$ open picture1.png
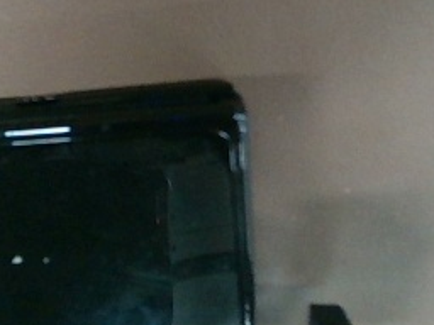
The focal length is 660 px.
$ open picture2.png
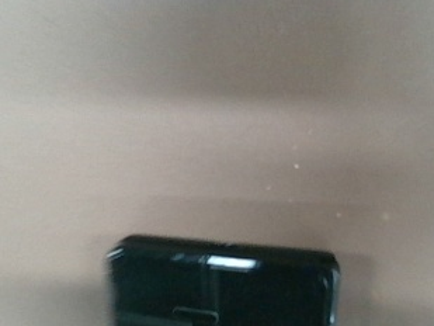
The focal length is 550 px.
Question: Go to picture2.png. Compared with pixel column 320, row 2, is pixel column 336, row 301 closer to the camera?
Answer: No.

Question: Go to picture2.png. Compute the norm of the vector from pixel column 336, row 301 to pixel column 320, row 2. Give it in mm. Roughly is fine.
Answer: The segment joining pixel column 336, row 301 and pixel column 320, row 2 has a length of 85mm.

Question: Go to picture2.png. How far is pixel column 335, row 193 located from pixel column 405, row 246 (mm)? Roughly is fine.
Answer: The distance from pixel column 335, row 193 to pixel column 405, row 246 is 26mm.

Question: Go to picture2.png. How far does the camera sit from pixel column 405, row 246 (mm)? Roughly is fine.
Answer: The distance from the camera to pixel column 405, row 246 comes out to 153mm.

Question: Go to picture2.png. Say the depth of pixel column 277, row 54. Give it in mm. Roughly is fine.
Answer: The picture puts pixel column 277, row 54 at a depth of 143mm.

